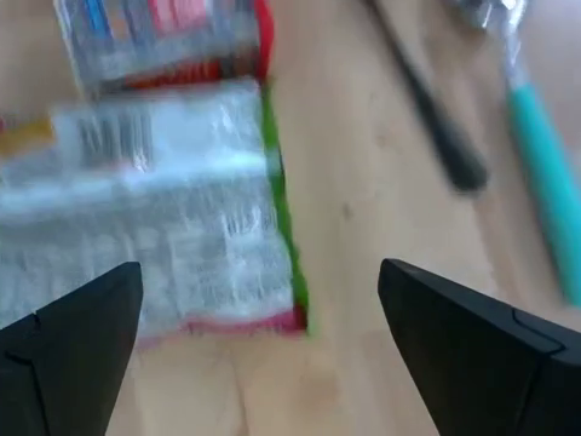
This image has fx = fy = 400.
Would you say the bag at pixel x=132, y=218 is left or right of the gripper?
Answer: Left
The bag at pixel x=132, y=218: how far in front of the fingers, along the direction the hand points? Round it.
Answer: 0.04 m
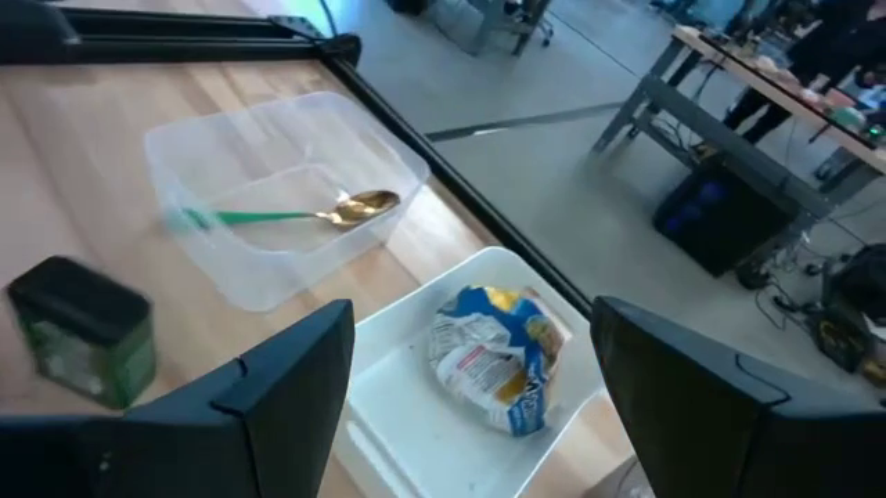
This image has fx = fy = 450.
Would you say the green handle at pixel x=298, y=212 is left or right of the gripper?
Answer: Left
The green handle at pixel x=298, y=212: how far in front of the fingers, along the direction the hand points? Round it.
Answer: 0.32 m
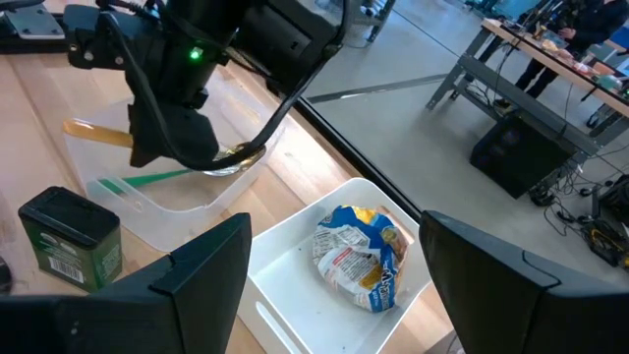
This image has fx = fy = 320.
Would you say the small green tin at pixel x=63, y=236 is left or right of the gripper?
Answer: Left
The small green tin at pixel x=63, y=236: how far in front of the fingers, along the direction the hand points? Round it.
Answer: 0.09 m
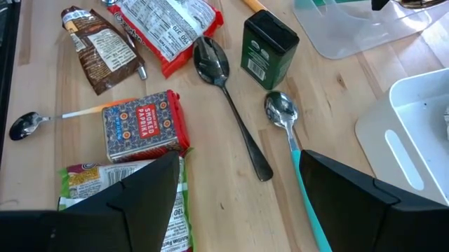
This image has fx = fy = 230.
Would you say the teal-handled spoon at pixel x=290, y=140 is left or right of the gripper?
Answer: Right
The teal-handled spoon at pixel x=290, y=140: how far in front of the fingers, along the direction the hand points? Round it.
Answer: 0.16 m
